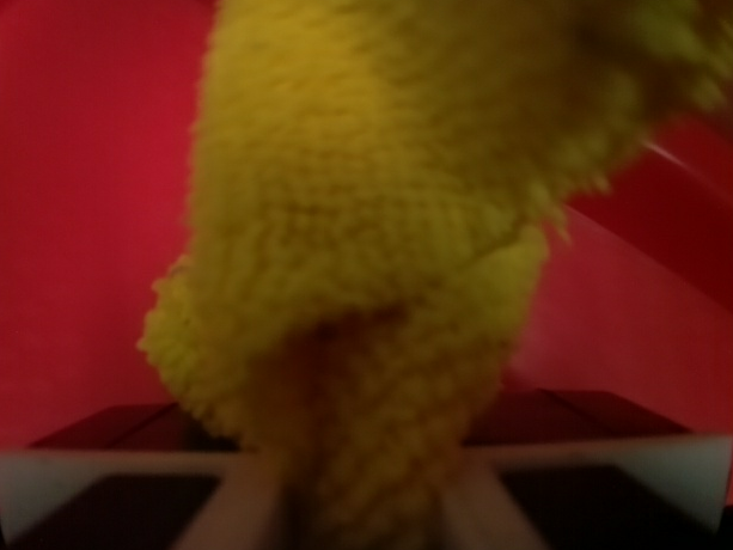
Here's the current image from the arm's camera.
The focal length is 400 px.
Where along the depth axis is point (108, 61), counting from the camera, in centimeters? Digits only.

9.5

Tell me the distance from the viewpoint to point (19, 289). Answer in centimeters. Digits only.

8.8

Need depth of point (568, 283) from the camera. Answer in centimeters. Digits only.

9.5

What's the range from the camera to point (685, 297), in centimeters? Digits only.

9.6

